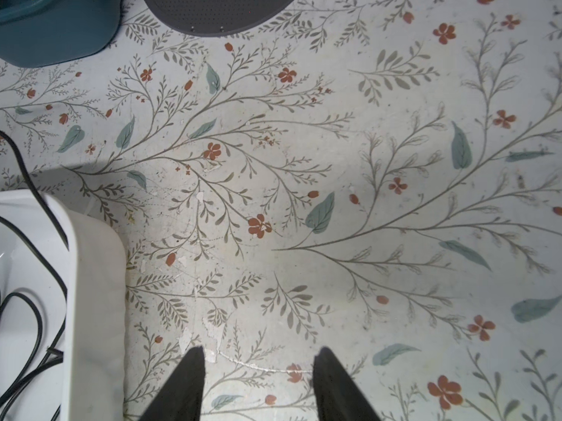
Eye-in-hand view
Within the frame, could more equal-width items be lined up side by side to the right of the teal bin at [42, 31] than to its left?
yes
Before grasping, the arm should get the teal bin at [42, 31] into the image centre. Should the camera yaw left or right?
left
